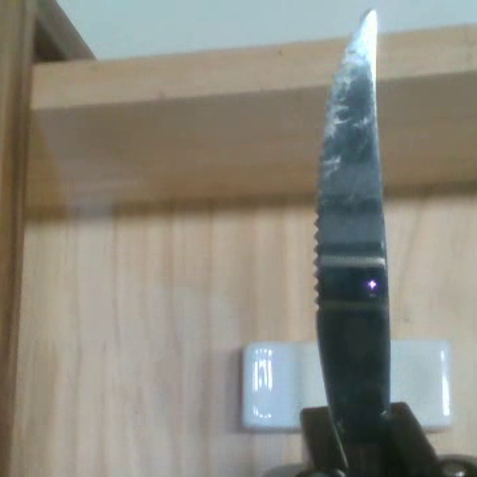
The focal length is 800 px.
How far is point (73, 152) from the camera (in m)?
0.280
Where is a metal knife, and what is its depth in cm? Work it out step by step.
Location: (352, 319)
Opposite edges: (318, 230), (383, 227)
Apparent size = sqrt((383 - 318)^2 + (230 - 227)^2) = 65 px
Physical size ≈ 1.3 cm
Depth = focal length * physical size / apparent size = 800 * 1.3 / 65 = 16.0 cm
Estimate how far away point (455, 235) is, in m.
0.305
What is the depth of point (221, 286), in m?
0.315
